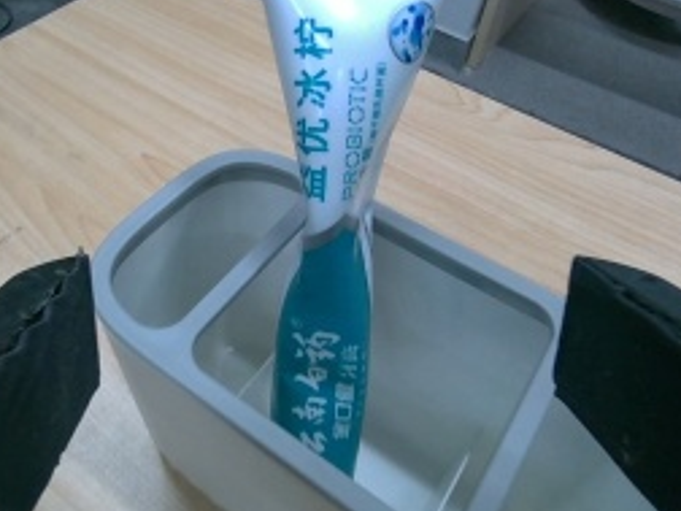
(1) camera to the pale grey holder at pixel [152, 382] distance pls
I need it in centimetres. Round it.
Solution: Around 15 centimetres
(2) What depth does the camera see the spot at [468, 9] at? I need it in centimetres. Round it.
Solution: Around 136 centimetres
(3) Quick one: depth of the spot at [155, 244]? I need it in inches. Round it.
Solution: Around 7 inches
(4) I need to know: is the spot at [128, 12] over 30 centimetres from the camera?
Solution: Yes
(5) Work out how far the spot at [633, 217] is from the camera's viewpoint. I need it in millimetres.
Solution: Around 349 millimetres
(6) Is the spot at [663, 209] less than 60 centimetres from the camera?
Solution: Yes
